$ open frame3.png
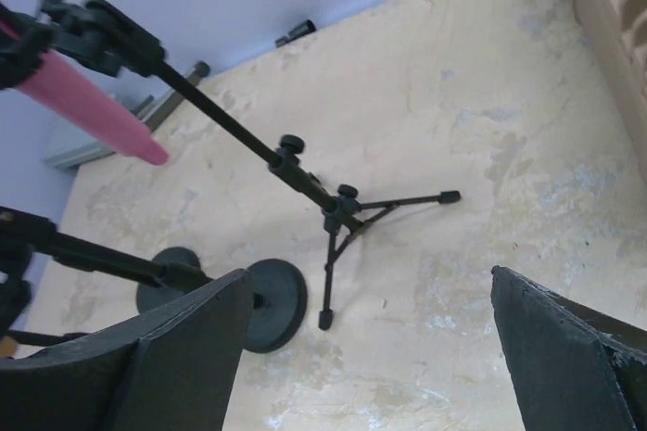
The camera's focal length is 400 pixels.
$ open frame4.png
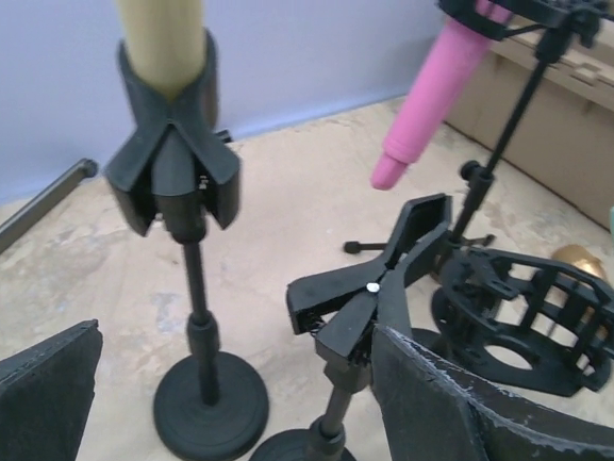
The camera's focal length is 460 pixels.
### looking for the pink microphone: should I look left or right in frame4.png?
right

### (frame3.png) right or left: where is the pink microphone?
left

